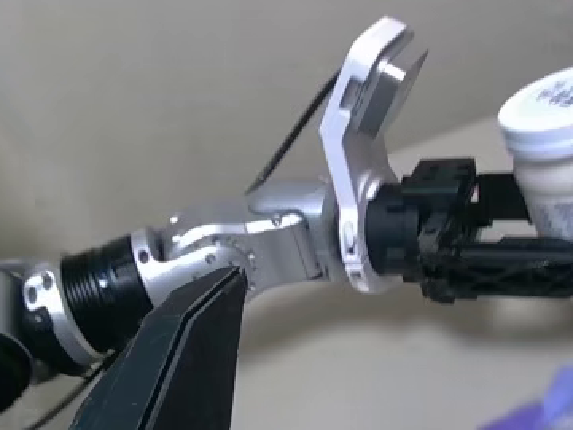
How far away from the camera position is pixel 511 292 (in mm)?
270

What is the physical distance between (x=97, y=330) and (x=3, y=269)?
67mm

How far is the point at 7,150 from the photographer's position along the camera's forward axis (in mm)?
844

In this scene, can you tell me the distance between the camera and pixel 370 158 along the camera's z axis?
11.71 inches

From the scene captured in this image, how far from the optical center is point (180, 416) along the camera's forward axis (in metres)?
0.076

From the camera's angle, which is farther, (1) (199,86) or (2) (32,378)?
(1) (199,86)

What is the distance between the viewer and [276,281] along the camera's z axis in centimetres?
32.9

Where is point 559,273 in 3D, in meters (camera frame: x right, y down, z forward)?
(0.114, 0.024, 0.249)

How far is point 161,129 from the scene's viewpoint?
2.823ft

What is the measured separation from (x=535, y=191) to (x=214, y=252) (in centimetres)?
15.8

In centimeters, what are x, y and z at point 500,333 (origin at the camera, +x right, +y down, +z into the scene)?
(11.5, 6.3, 32.1)

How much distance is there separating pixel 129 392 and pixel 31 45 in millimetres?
843

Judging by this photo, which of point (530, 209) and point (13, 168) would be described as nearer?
point (530, 209)

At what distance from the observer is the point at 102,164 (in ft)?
2.830

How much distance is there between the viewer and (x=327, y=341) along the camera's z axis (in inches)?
14.39

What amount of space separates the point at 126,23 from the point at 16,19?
0.135 m

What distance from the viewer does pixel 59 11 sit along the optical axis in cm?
81.8

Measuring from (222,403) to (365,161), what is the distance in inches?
8.52

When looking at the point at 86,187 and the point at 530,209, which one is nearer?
the point at 530,209

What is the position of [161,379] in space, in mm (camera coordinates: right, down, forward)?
(-15, 20, 76)

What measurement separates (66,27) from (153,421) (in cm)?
84.0
